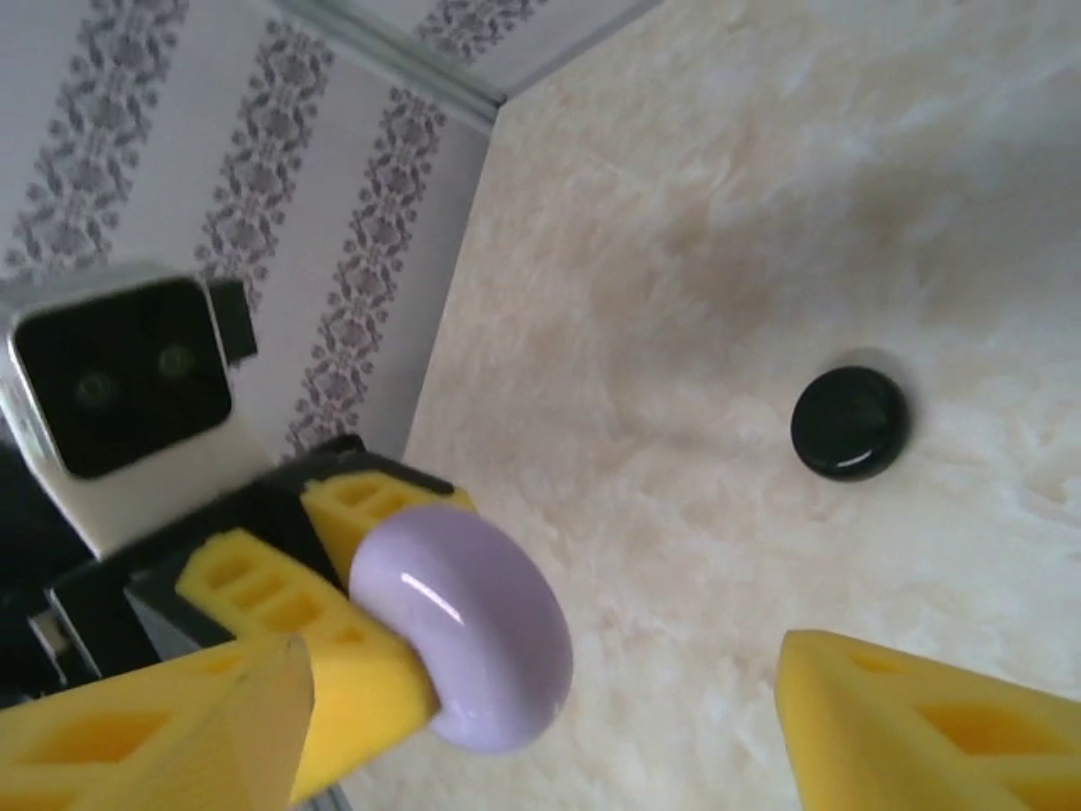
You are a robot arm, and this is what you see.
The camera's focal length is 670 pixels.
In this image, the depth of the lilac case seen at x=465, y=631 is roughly 11 cm.
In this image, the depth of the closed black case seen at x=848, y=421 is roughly 27 cm.
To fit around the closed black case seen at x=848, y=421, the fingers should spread 5 cm.
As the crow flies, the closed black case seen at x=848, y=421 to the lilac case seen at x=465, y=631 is 21 cm.
